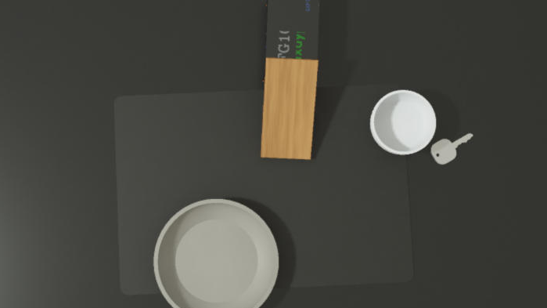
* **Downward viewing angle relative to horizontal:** 82 degrees
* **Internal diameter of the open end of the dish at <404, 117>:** 6.7 cm
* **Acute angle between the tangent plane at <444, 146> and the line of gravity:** 90 degrees
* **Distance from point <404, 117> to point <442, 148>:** 5.8 cm
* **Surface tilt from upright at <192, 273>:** 90 degrees
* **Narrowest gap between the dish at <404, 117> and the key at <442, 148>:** 1.6 cm
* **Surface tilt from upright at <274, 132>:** 68 degrees
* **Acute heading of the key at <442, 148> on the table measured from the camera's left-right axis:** 30 degrees
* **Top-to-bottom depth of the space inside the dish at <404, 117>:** 2.3 cm
